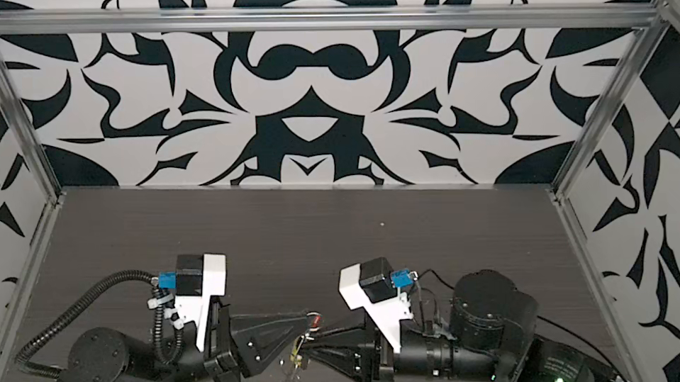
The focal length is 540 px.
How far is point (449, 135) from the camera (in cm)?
118.3
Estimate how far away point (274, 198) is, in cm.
126.7
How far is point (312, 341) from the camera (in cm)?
55.5
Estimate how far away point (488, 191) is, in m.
1.25
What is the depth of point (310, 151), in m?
1.18
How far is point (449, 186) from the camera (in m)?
1.27
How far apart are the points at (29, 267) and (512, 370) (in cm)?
101.5
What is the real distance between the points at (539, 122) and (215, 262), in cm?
93.4
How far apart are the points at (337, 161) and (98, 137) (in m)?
0.53
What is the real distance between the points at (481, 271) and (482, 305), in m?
0.04
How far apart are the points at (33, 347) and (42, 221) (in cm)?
91.3
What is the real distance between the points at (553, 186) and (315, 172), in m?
0.56
